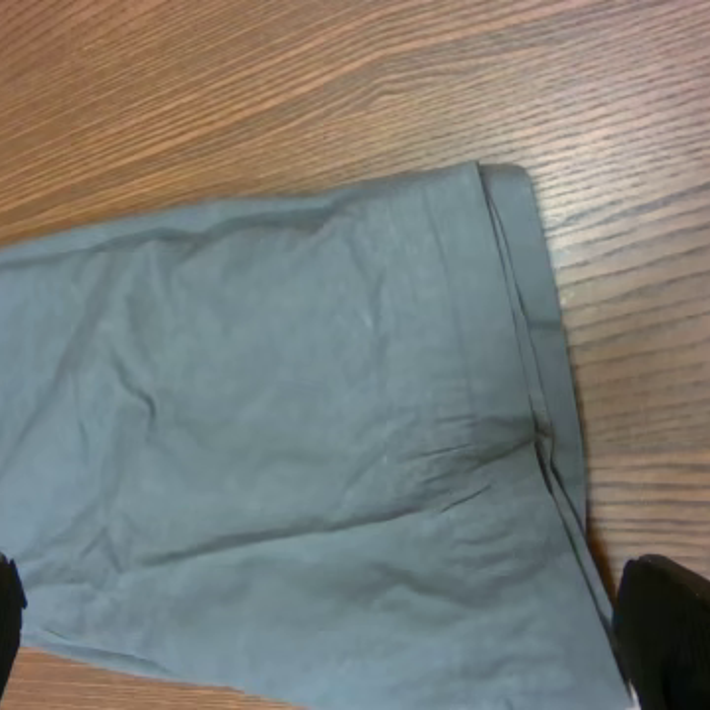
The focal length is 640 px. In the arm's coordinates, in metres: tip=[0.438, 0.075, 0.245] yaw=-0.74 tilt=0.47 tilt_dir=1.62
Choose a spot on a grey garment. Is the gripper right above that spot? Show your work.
Grey garment: pixel (215, 403)
Where the gripper would land: (484, 373)
Error right in the picture ≈ -0.155 m
Error up in the picture ≈ -0.026 m
Picture right, in the arm's axes = (cos(yaw), sin(yaw)) = (cos(-0.74), sin(-0.74)) = (0.738, -0.674)
Picture up, in the arm's axes = (-sin(yaw), cos(yaw)) = (0.674, 0.738)
Move = error right · picture right + error up · picture up = -0.155 · (0.738, -0.674) + (-0.026) · (0.674, 0.738) = (-0.132, 0.085) m
Goal = tip + move = (0.438, 0.075) + (-0.132, 0.085) = (0.306, 0.160) m
Distance to move = √((-0.132)² + 0.085²) = 0.157 m
Lined up (within 0.02 m)? 0.157 ≥ 0.02, so no
